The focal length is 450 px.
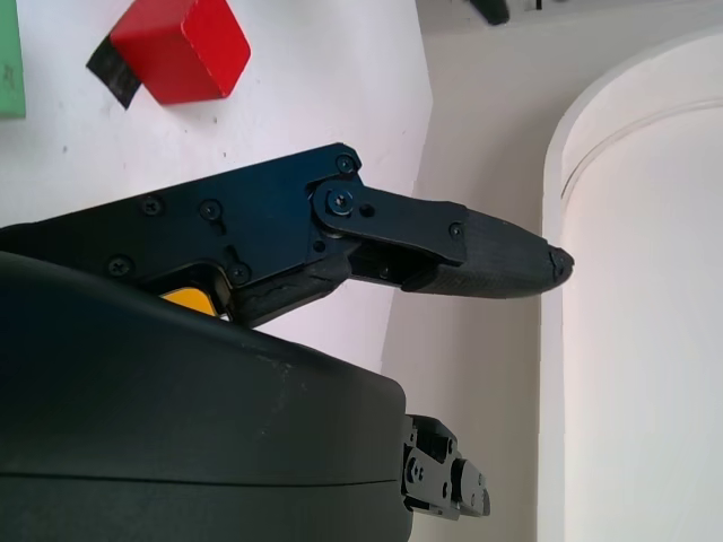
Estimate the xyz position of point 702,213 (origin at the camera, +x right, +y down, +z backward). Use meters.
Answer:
(0.704, -0.124, -0.934)

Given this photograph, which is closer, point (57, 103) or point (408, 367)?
point (57, 103)

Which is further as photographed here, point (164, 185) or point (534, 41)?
point (534, 41)

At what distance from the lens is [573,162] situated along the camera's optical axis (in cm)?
102.7

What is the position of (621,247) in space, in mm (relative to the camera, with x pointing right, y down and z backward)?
(542, -53, -954)

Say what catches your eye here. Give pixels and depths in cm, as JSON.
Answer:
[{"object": "red block", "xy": [180, 46], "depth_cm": 23.5}]

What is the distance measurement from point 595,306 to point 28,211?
3.116 ft

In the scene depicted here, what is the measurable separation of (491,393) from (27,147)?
0.904m

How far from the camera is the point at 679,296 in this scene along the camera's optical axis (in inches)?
34.39

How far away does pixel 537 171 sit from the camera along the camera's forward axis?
1162 millimetres

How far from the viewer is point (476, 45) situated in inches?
57.35

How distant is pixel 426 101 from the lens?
3.190ft

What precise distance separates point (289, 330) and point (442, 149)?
0.971 m

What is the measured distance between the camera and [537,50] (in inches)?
53.40

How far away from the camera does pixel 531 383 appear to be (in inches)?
36.31

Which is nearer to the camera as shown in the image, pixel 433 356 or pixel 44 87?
pixel 44 87

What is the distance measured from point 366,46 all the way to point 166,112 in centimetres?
41.4

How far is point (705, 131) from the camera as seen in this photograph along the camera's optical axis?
101.5 centimetres
